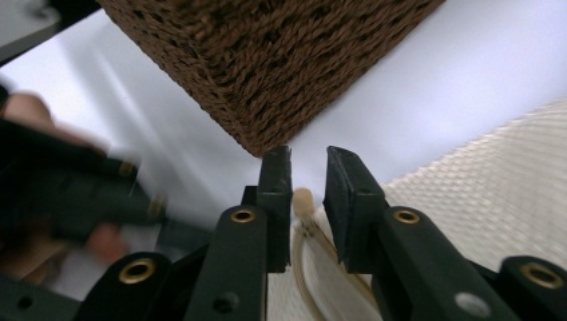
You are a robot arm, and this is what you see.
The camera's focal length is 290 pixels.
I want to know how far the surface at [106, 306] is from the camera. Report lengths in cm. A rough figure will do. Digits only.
5
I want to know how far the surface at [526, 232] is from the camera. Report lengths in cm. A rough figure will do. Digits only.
12
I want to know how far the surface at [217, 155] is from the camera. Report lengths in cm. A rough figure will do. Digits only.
18
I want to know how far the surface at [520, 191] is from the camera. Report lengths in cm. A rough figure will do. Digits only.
13
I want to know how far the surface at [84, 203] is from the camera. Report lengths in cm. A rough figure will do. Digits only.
11
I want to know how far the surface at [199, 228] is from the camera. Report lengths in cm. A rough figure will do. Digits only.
14
